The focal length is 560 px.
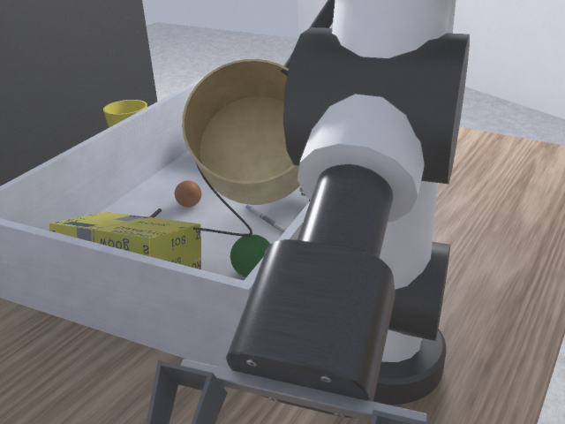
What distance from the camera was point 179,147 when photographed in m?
1.072

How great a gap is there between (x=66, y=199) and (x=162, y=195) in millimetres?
164

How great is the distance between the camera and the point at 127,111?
1.079 metres

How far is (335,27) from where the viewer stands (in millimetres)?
344

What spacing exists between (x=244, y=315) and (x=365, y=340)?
0.057 meters

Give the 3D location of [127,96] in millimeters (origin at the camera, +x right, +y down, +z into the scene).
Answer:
(-424, -315, 1542)

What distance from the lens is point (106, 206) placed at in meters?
0.911

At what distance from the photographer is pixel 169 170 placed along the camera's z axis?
1025 mm

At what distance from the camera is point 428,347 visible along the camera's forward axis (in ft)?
1.872

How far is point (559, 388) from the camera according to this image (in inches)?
69.36

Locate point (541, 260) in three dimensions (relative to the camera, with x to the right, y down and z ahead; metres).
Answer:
(0.346, 0.064, 0.753)

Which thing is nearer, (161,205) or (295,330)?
(295,330)

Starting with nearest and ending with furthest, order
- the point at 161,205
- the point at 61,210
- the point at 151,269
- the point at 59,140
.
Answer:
the point at 151,269, the point at 61,210, the point at 161,205, the point at 59,140

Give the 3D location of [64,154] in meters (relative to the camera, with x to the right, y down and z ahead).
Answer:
(-0.315, -0.083, 0.814)

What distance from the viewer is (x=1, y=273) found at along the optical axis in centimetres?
69.4

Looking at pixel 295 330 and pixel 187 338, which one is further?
pixel 187 338

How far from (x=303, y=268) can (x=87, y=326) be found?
1.586 feet

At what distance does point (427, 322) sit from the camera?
1.644ft

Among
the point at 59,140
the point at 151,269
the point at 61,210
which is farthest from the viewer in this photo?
the point at 59,140

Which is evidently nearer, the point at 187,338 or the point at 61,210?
the point at 187,338

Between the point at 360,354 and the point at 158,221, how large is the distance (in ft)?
1.718

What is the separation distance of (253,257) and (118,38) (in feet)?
3.280

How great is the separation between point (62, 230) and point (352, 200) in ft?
1.658
